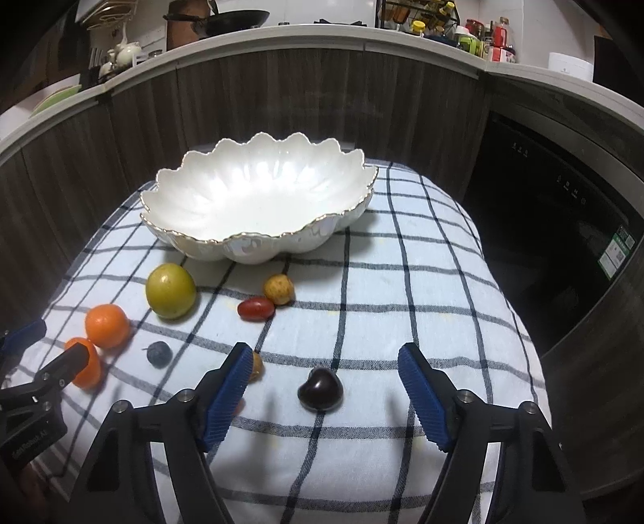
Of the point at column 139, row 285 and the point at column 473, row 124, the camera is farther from the point at column 473, row 124.
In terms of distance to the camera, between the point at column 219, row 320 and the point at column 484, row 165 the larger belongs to the point at column 484, row 165.
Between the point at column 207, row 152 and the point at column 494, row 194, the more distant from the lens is the point at column 207, row 152.
